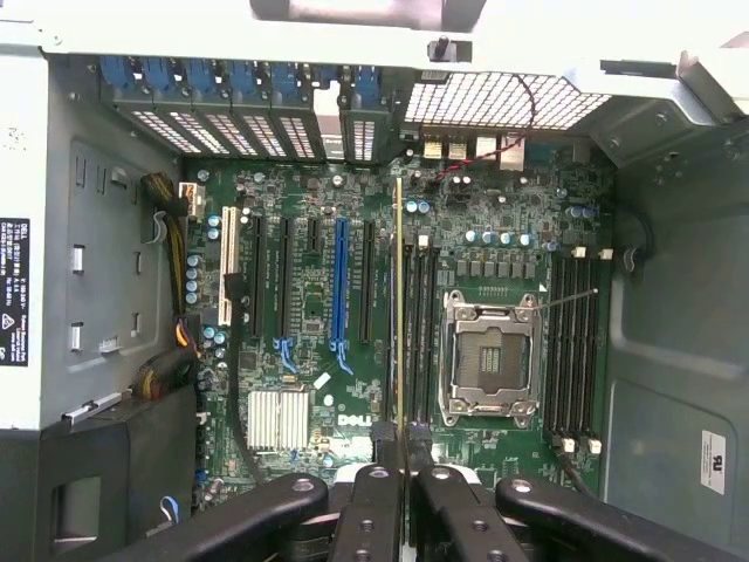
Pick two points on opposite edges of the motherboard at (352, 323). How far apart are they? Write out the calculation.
Physical span ~ 30.8 cm
Endpoints: (202, 329), (606, 315)
Apparent span = sqrt((606 - 202)**2 + (329 - 315)**2) = 404 px
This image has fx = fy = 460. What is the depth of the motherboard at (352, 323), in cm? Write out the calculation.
Distance = focal length * physical span / apparent span = 460 * 30.8 / 404 = 35.1 cm
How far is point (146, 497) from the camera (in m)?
0.25
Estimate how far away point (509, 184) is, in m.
0.35
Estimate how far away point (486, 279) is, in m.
0.35
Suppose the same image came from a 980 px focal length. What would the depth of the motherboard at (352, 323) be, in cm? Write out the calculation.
Distance = focal length * physical span / apparent span = 980 * 30.8 / 404 = 74.7 cm
